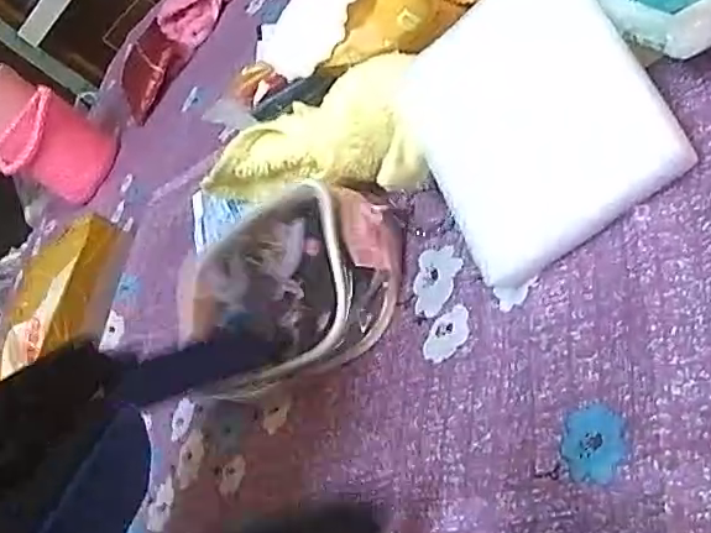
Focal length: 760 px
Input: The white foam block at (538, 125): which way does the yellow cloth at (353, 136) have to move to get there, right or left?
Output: right
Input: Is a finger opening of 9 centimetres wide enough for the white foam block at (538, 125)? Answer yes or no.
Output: yes
